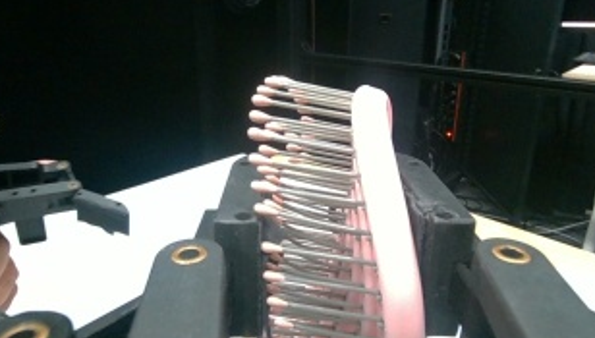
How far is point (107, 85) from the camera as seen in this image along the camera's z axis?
1.202 metres

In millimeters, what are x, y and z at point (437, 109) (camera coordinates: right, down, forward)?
(674, -289, 2024)

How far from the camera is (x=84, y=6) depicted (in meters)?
1.101

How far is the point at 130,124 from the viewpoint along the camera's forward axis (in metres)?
1.283

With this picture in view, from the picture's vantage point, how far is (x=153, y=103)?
1.316 metres

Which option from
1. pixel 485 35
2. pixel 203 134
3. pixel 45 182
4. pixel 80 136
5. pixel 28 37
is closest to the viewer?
pixel 45 182

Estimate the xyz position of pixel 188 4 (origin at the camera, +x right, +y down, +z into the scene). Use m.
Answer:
(-0.345, -0.520, 1.307)

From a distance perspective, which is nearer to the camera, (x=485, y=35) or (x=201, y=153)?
(x=201, y=153)

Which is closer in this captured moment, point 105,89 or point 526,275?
point 526,275

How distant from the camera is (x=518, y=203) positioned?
168.1 cm

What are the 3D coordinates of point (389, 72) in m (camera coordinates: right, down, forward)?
(0.284, -0.300, 1.300)

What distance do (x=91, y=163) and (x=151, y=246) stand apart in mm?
909

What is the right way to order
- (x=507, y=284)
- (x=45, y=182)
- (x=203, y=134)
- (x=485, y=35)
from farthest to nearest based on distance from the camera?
(x=485, y=35), (x=203, y=134), (x=45, y=182), (x=507, y=284)

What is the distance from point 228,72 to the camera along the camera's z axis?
147.5 cm

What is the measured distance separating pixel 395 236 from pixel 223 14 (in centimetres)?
145.1

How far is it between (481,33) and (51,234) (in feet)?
6.186

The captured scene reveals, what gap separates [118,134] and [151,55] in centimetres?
26.2

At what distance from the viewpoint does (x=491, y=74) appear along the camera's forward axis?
108.3 centimetres

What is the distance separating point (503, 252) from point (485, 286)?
0.010 meters

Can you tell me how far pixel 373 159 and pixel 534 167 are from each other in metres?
1.940

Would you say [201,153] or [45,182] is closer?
[45,182]

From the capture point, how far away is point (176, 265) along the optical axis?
6.9cm

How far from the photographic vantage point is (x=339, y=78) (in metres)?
1.612
